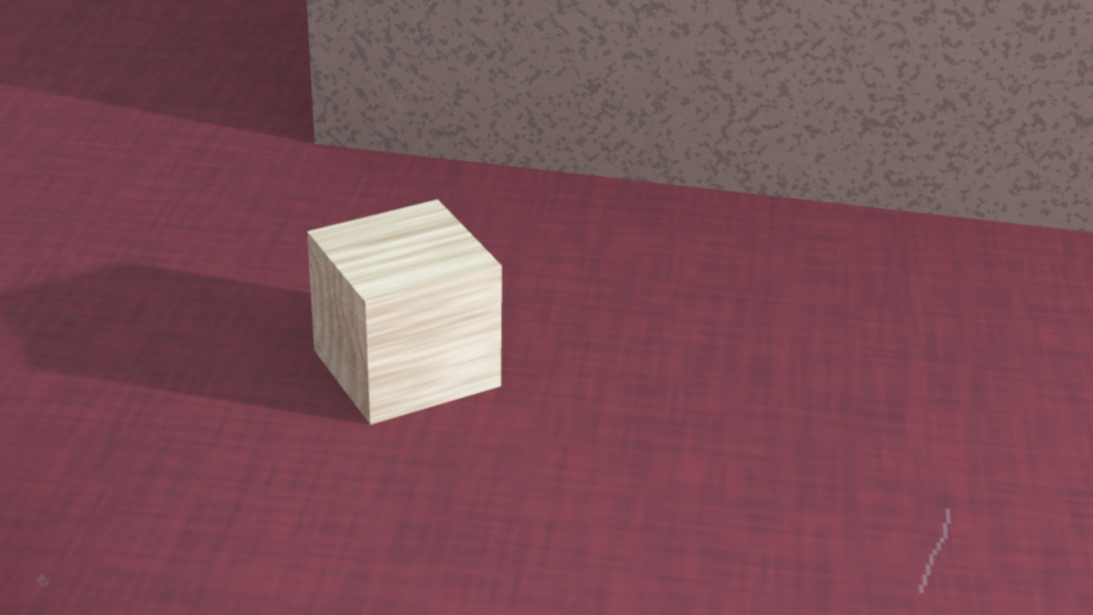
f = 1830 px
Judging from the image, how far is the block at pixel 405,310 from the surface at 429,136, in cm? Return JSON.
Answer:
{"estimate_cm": 9.7}
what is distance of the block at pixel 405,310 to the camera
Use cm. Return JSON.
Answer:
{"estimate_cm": 31.4}
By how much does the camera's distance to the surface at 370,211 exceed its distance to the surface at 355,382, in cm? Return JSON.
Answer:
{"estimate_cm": 6.1}
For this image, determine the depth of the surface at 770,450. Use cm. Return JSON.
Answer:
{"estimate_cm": 32.0}
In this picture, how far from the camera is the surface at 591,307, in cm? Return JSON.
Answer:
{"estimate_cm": 35.7}
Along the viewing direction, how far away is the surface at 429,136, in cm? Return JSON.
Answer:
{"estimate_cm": 40.4}
